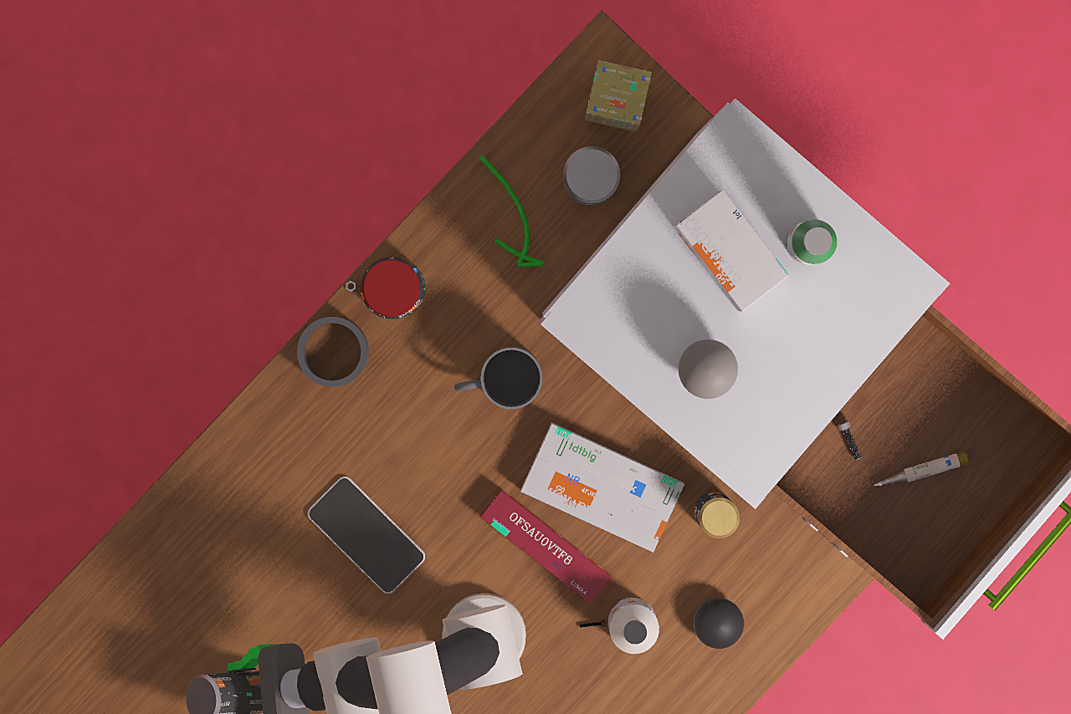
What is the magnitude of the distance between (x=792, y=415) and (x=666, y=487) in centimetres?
65.9

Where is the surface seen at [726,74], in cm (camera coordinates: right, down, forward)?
(28.9, -42.7, 506.2)

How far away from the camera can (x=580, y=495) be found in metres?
4.407

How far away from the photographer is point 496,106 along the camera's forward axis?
5063 millimetres

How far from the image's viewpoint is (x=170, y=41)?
199.25 inches

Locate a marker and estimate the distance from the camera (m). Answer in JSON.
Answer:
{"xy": [928, 469], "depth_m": 3.915}

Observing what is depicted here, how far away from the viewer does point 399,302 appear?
4309 millimetres

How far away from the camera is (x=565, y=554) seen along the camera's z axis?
4.416 metres

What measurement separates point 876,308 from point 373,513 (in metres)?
0.943

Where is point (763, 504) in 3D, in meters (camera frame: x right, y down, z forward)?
(0.303, 0.196, 4.452)

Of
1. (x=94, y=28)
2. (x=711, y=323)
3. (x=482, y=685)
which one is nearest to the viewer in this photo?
(x=711, y=323)

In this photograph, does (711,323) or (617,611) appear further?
(617,611)

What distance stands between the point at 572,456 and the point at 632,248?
69.3cm

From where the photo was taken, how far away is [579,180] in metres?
4.334

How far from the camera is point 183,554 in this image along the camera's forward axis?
4454 millimetres

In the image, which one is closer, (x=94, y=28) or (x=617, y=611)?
(x=617, y=611)

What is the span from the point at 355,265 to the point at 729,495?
2.868ft

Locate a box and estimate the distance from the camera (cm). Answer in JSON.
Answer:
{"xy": [617, 95], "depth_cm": 427.2}

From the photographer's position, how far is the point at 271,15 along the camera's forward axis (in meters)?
5.060
